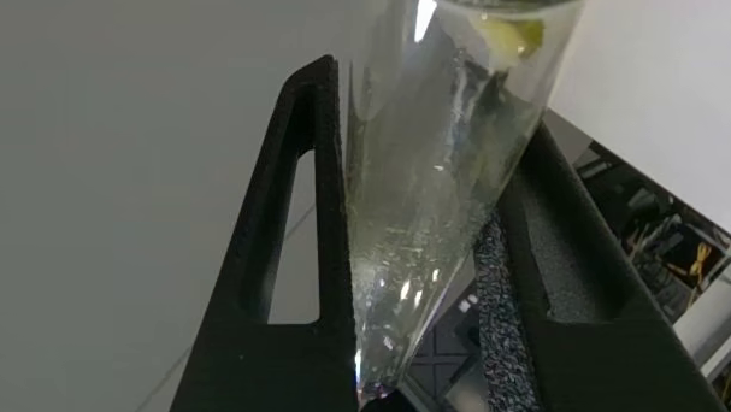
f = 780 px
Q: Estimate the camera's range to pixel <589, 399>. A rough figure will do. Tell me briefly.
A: Somewhere near 8 centimeters.
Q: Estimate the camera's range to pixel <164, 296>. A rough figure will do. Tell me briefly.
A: Somewhere near 75 centimeters.
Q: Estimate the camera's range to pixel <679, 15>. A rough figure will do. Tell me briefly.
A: Somewhere near 30 centimeters.
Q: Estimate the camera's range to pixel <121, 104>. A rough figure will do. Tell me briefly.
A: Somewhere near 60 centimeters.
